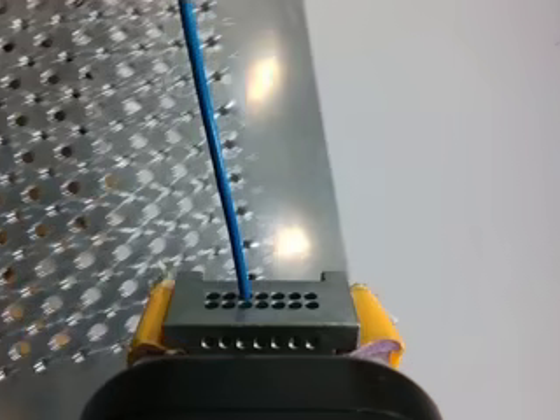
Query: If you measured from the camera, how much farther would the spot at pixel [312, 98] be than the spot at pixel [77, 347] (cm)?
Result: Close to 4.6 centimeters.
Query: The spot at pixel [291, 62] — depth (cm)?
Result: Roughly 32.3 centimeters from the viewpoint.
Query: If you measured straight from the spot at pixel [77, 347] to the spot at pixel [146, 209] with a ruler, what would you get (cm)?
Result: My estimate is 8.4 centimeters.
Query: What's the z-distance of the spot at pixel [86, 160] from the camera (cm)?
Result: Looks like 28.6 centimeters.
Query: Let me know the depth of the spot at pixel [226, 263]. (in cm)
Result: 30.6 centimeters, roughly.
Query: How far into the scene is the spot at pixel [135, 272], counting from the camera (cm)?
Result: About 29.1 centimeters from the camera.
